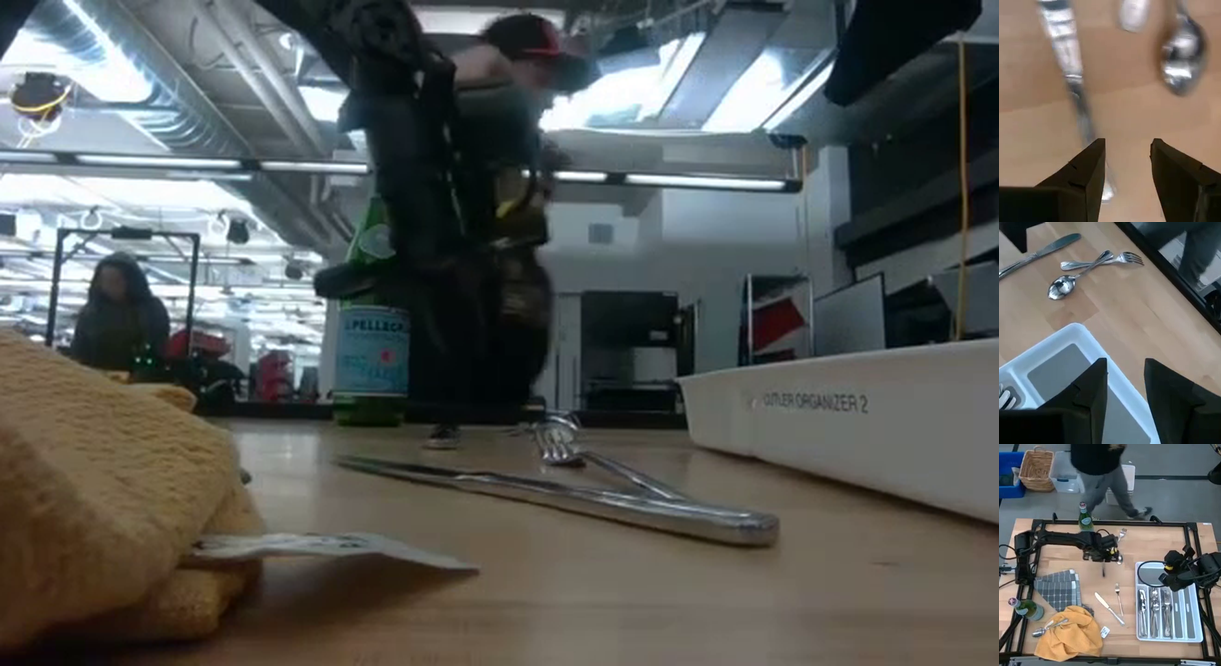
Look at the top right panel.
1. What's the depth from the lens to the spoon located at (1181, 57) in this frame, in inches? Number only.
6.3
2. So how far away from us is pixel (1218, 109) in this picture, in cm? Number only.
19.5
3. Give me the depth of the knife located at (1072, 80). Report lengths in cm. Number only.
14.6
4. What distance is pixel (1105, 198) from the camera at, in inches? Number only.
7.0
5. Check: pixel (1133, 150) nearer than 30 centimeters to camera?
Yes.
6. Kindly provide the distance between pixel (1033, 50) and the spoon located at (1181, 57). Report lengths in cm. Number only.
11.1
